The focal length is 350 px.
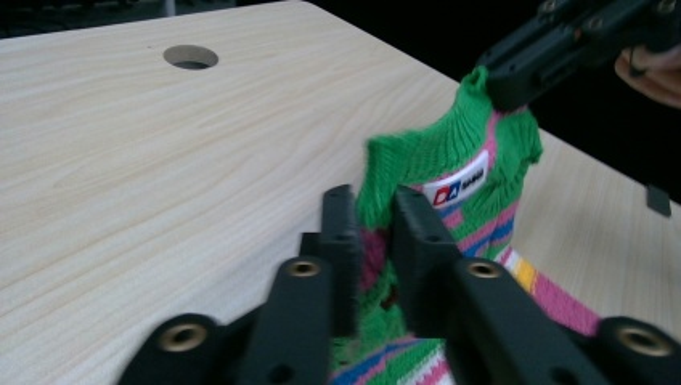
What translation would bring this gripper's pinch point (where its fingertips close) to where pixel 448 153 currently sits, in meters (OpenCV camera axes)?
(0.026, -0.020, 0.004)

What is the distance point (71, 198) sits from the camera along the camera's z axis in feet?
0.655

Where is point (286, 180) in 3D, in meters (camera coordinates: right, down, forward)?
(-0.037, -0.008, 0.250)

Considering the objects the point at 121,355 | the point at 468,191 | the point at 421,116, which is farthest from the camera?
the point at 421,116

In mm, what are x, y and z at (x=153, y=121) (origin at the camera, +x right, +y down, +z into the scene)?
(-139, -53, 259)

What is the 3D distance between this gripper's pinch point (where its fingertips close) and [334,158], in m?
0.171

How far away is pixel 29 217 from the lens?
18.6 centimetres

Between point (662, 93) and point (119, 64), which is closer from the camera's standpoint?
point (662, 93)

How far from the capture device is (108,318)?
0.162 meters

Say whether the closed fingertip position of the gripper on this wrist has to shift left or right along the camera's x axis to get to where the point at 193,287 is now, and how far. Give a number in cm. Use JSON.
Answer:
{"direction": "left", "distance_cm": 8.7}

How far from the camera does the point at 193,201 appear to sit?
21.9 centimetres

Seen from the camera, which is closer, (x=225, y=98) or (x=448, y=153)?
(x=448, y=153)

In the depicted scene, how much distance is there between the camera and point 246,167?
24.9 cm

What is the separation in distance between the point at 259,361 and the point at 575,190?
37.0 centimetres

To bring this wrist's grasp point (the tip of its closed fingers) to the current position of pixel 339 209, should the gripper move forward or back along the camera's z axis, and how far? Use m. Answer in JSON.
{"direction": "back", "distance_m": 0.018}

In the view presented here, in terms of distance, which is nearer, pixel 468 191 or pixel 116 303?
pixel 468 191

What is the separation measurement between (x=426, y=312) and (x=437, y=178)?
4.8 cm

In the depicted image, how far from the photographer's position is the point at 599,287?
0.249m

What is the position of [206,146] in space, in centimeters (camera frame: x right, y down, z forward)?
(-9.7, -3.3, 25.4)

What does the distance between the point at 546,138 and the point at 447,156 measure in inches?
13.35

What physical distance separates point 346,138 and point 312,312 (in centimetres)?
25.0

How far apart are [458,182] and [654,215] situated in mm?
341

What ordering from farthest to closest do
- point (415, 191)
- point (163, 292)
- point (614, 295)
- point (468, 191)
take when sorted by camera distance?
point (614, 295)
point (163, 292)
point (468, 191)
point (415, 191)

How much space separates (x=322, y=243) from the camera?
0.080 m

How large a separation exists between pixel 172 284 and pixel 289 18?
38.6 centimetres

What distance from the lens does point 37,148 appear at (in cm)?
21.7

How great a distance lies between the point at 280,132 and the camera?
28.5 cm
